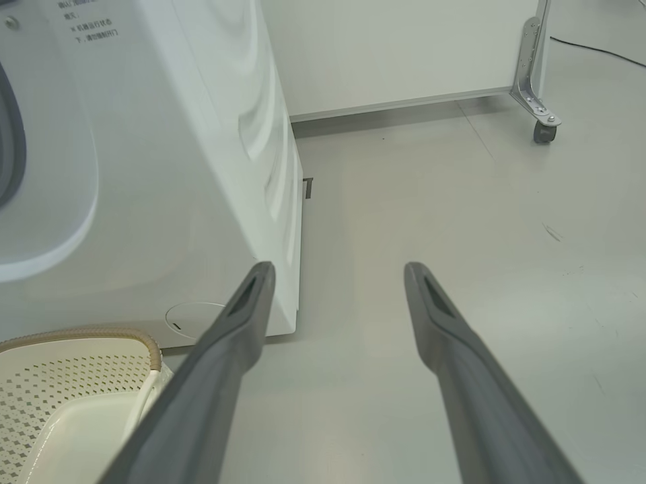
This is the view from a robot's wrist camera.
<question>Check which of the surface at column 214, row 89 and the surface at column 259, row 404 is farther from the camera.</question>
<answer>The surface at column 259, row 404.</answer>
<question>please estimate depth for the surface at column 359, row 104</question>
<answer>About 80.8 cm.</answer>
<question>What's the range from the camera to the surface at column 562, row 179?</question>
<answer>About 63.2 cm.</answer>
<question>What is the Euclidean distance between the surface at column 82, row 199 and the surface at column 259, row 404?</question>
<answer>About 30.5 cm.</answer>
